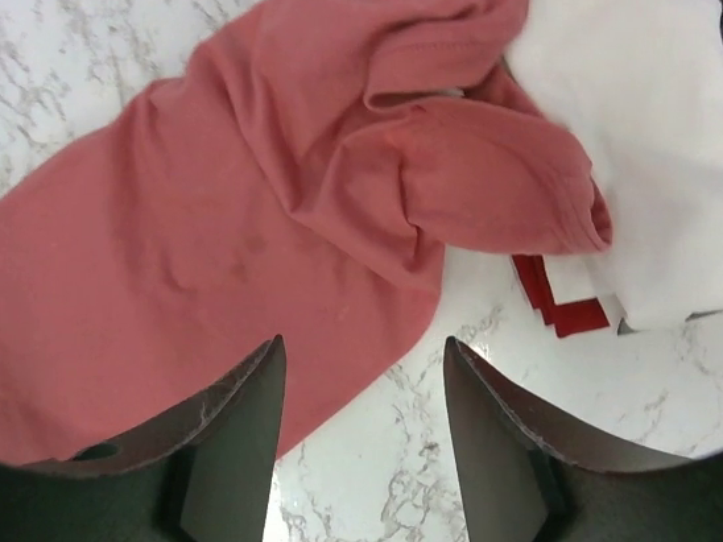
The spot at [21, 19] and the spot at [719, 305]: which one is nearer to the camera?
the spot at [719, 305]
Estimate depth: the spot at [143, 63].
34.0 cm
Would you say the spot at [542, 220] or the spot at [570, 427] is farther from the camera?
the spot at [542, 220]
